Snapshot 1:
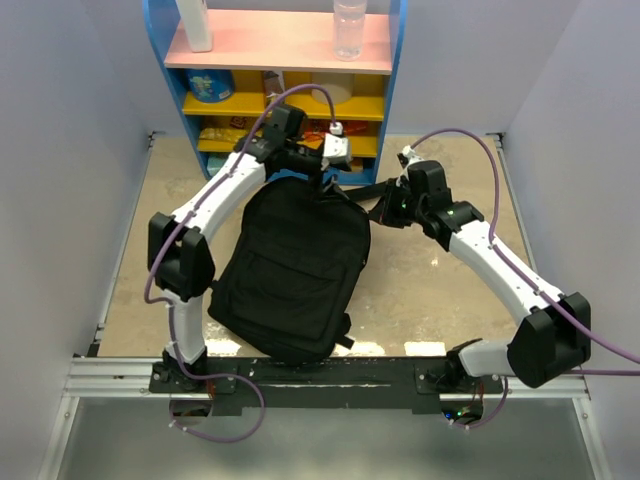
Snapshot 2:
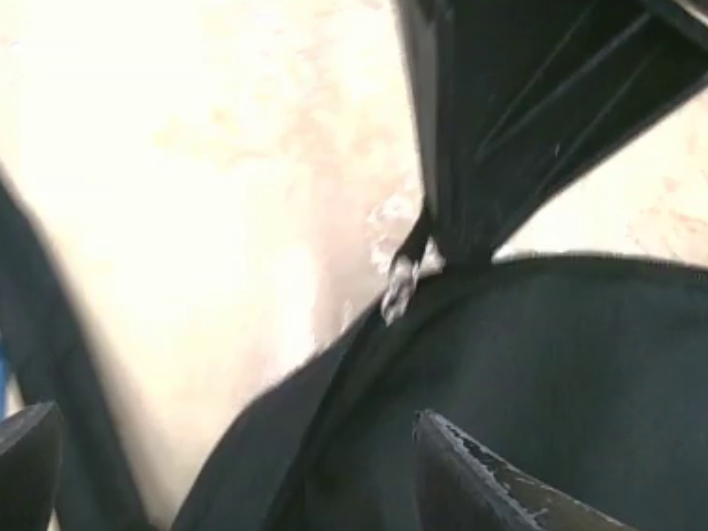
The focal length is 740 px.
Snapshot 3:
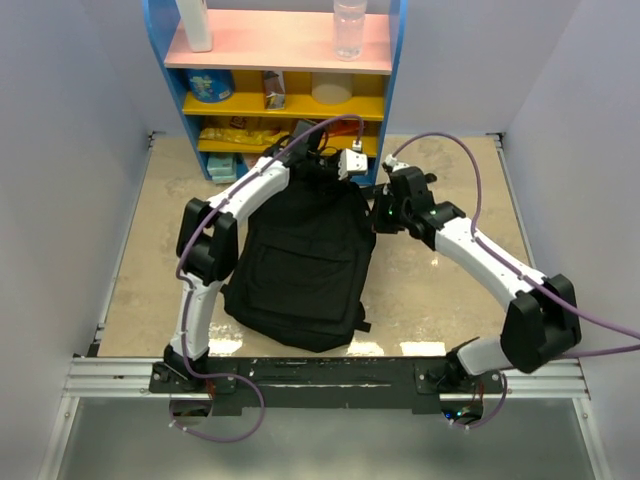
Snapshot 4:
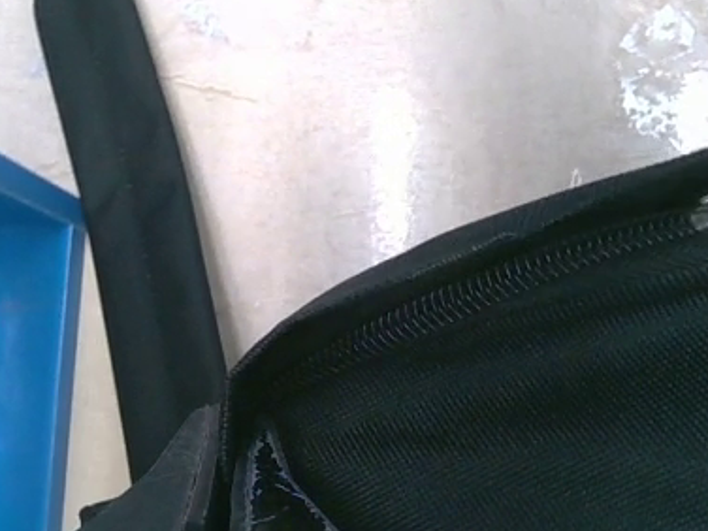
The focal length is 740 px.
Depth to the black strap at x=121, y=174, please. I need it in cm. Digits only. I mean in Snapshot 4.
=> 29.2
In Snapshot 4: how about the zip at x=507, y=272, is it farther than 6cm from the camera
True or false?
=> True
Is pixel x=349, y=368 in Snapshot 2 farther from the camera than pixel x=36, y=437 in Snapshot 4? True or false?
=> False
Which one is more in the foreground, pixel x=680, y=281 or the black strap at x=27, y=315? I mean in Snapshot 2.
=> pixel x=680, y=281
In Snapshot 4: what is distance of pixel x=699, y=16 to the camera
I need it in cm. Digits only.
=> 28.1
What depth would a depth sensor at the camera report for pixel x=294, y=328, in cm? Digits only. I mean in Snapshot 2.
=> 39.2
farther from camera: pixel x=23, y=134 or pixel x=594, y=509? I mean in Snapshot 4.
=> pixel x=23, y=134
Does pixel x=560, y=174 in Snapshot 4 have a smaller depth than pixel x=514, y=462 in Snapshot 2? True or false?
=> False
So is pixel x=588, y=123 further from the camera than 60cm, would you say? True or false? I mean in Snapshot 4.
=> False
